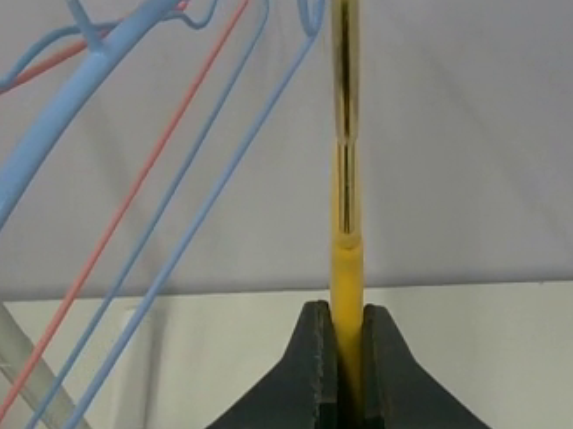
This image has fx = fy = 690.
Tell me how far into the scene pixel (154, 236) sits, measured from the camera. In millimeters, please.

~688 mm

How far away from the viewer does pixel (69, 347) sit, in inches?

~29.0 in

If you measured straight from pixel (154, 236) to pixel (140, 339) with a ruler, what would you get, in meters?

~0.109 m

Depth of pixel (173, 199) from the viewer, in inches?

~25.3 in

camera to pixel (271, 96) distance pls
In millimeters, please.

~538 mm

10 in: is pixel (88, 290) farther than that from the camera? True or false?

True

